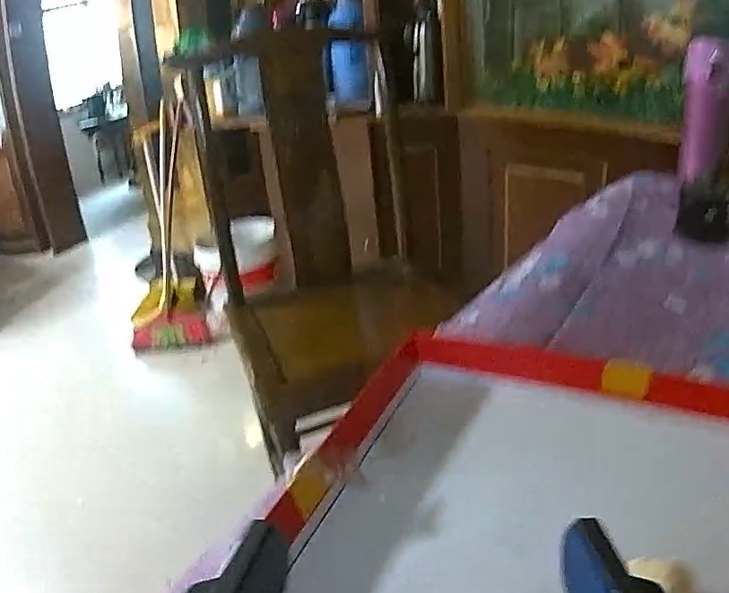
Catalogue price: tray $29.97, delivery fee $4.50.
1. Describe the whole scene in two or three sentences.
A white tray with a red and yellow rim rests on a table covered with a purple patterned cloth. Beside it is a wooden chair, with wooden cabinets, bottles and cleaning tools behind it. A pale floor leads to a bright doorway on the left.
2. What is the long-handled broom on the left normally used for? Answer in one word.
Sweeping
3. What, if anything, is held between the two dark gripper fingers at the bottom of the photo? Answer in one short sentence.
Nothing is visibly held between the gripper fingers.
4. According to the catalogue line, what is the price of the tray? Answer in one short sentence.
The tray costs $29.97.
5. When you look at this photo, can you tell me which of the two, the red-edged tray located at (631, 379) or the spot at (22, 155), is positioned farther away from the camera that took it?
The spot at (22, 155) is the farther one.
